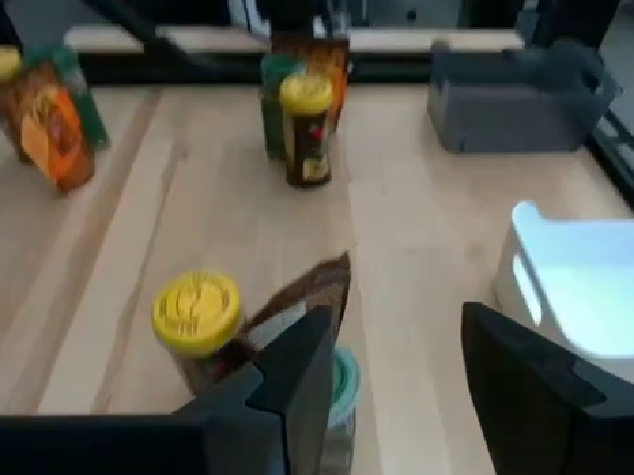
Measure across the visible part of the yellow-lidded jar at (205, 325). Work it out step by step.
Real size ≈ 4.2 cm
Edges: (169, 349), (239, 304)
Size in pixels = √((239 - 169)² + (349 - 304)²) = 83 px
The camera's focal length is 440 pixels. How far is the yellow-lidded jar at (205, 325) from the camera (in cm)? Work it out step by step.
Depth = focal length × real size / size in pixels = 440 × 4.2 / 83 = 22.3 cm
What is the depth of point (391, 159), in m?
0.510
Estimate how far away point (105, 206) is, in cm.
44.0
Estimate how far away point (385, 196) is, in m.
0.468
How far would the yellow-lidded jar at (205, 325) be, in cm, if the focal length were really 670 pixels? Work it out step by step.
Depth = focal length × real size / size in pixels = 670 × 4.2 / 83 = 33.9 cm
